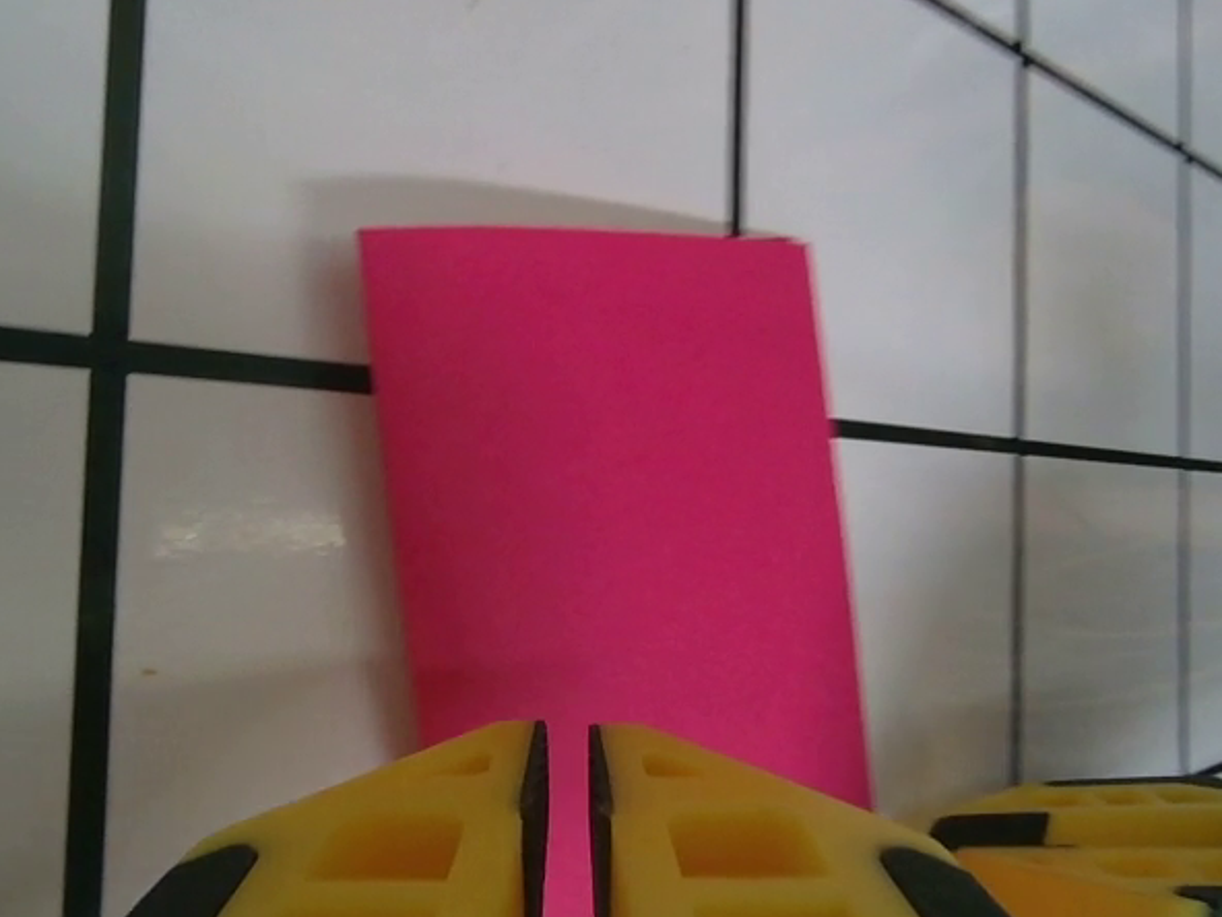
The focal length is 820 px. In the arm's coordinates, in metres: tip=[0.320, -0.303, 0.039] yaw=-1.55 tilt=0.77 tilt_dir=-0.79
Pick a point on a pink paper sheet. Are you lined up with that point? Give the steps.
Pink paper sheet: at (605, 420)
Spot straight below the gripper: (461, 710)
Error right in the picture ~ 0.026 m
Error up in the picture ~ 0.041 m
Picture right, in the arm's axes = (cos(yaw), sin(yaw)) = (cos(-1.55), sin(-1.55)) = (0.021, -1.000)
Picture up, in the arm's axes = (-sin(yaw), cos(yaw)) = (1.000, 0.021)
Move = error right * picture right + error up * picture up = 0.026 * (0.021, -1.000) + 0.041 * (1.000, 0.021) = (0.042, -0.025) m
Goal = tip + move = (0.320, -0.303) + (0.042, -0.025) = (0.362, -0.328) m
Length of the move = sqrt(0.042**2 + (-0.025)**2) = 0.049 m
Lined up (within 0.02 m)? 0.049 >= 0.02, so no
